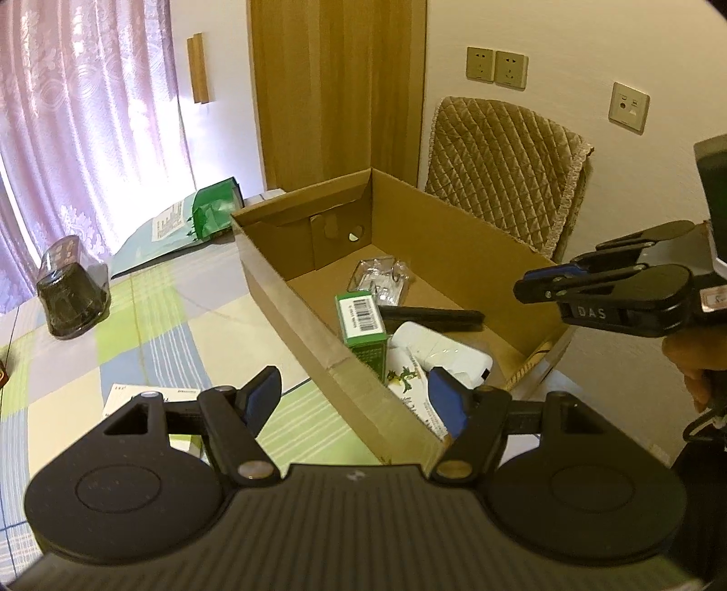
[request] Give a pixel on the upright green medicine box, and its distance along the optical axis in centimeters. If something is missing from the image, reply "None".
[reply] (x=364, y=318), 25.1cm
[request] Give the pixel coordinates of an open cardboard box. If something is missing from the image, reply "None".
[reply] (x=291, y=291)
